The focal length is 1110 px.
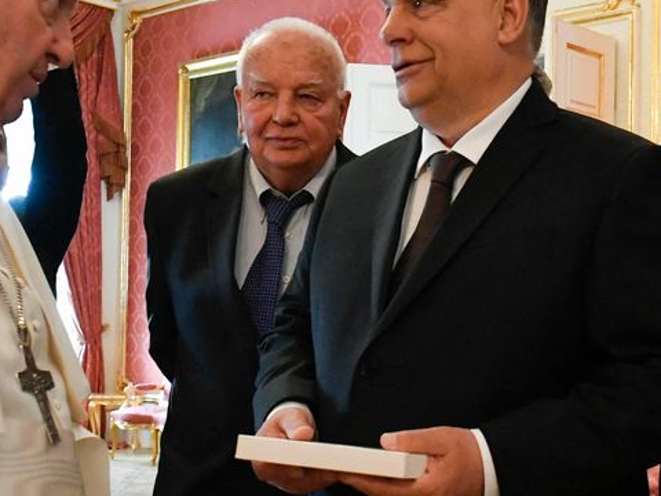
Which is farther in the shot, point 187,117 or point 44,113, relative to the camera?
point 187,117

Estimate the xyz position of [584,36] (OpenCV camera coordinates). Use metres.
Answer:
(1.57, -1.31, 6.98)

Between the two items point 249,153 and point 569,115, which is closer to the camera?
point 569,115

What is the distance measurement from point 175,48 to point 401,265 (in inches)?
352

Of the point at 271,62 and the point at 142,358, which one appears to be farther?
the point at 142,358

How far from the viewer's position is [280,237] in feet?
8.02

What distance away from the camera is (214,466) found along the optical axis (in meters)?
2.27

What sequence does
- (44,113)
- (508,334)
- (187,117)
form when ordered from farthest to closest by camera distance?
(187,117)
(44,113)
(508,334)

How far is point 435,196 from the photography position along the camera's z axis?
5.47ft

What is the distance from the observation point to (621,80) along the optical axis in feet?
23.6

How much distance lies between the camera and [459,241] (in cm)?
155

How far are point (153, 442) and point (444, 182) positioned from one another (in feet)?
27.9

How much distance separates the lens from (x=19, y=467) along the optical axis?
1189mm

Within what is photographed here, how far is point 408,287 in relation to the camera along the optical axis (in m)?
1.55

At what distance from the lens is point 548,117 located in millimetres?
1661

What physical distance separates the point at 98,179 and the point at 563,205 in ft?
30.4

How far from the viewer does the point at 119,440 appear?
1038 cm

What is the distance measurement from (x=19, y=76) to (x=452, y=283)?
0.64 m

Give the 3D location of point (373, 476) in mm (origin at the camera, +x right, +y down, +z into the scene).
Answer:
(52, 273, 1323)

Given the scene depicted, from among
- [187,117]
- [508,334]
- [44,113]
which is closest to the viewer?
[508,334]

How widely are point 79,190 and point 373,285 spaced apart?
1013 millimetres

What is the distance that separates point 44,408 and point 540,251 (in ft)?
2.28

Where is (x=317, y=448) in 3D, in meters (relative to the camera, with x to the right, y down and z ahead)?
(-0.02, 0.24, 1.31)
